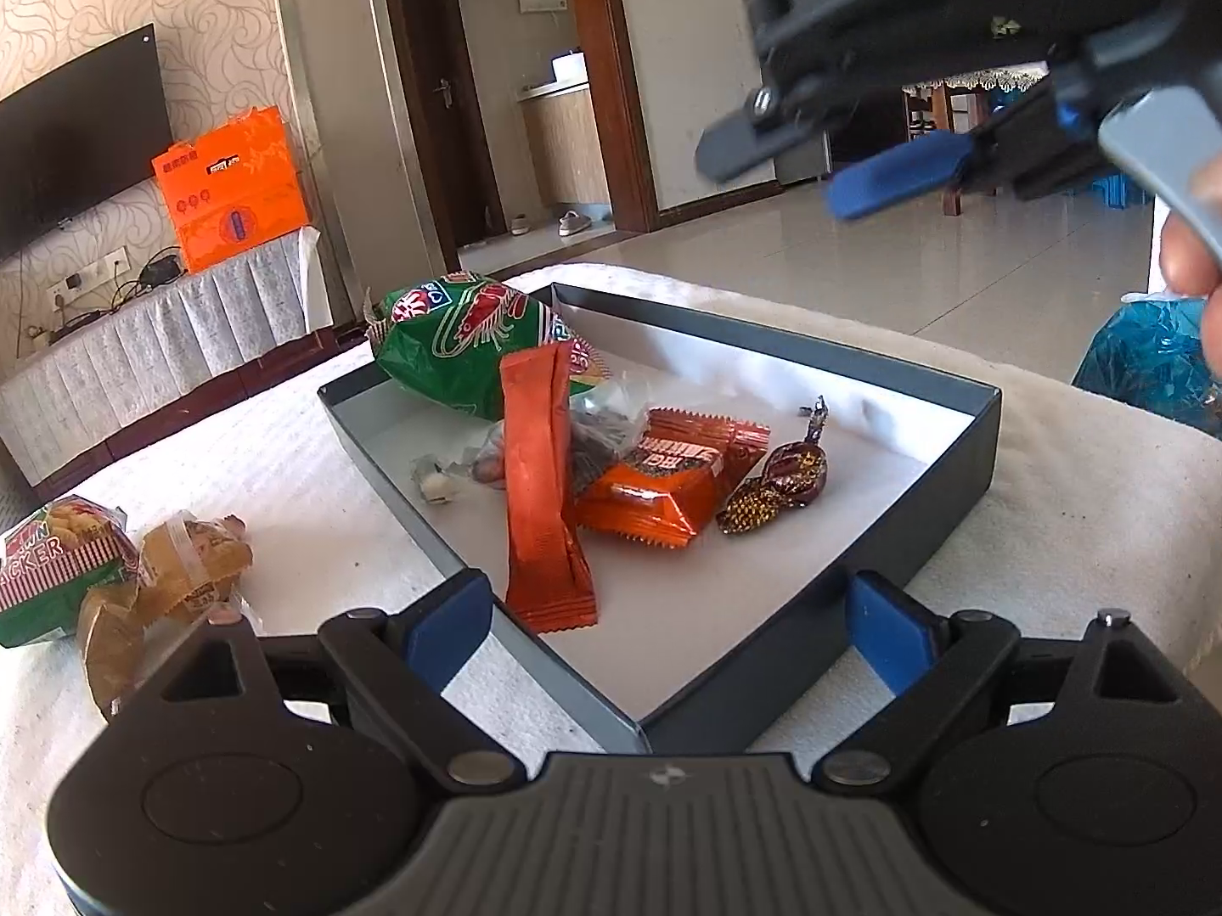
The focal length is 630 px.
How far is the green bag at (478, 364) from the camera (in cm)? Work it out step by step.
Actual span ≈ 6.8 cm
Endpoints: (459, 410), (511, 288)
Span in pixels = sqrt((511 - 459)^2 + (410 - 288)^2) = 133 px
Depth = focal length * actual span / span in pixels = 630 * 6.8 / 133 = 32.2 cm
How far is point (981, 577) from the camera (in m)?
0.181
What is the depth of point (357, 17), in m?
1.723
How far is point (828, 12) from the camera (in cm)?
9.8
